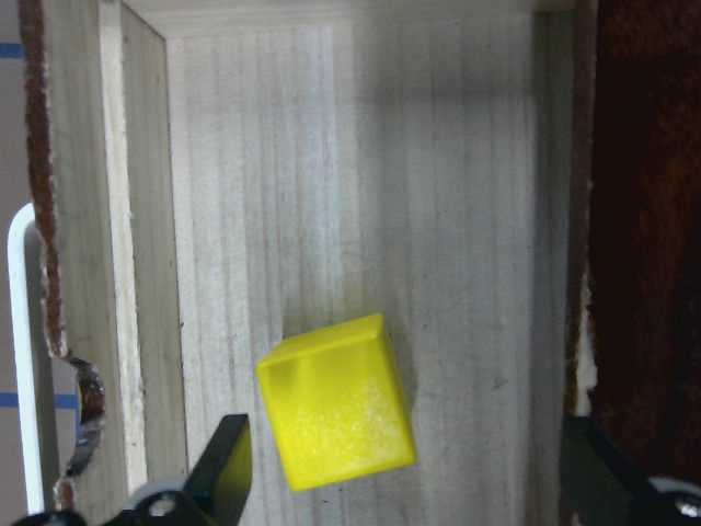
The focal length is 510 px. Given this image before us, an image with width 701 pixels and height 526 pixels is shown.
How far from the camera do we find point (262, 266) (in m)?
0.236

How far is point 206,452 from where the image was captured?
0.121 meters

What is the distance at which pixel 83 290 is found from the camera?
0.180 m

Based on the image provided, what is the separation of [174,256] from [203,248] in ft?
0.044

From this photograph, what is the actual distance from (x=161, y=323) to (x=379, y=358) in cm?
9.8

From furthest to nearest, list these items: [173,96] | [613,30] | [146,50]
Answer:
[173,96] > [146,50] > [613,30]

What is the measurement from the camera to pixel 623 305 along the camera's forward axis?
0.143 metres

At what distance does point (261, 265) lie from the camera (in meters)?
0.236

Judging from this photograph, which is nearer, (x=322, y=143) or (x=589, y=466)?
(x=589, y=466)

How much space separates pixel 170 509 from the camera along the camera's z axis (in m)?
0.098

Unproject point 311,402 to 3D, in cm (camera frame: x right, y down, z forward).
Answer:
(-1.8, 5.2, 19.0)

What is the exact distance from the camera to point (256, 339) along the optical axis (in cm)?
23.8

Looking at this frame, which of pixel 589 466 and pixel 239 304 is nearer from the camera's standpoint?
pixel 589 466

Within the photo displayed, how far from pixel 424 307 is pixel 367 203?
5.4 cm

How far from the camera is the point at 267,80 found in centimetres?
23.0

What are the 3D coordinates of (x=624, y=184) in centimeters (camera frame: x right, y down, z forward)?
(7.3, -2.1, 14.1)

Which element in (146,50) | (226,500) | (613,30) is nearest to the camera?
(226,500)

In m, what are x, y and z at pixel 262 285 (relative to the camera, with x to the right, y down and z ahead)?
(-0.045, 0.011, 0.236)

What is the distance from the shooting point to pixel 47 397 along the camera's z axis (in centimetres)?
21.6

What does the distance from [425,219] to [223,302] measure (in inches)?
3.95

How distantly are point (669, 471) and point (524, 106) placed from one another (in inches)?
6.06

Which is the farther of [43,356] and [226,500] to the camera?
[43,356]

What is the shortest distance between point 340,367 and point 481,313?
0.259 ft
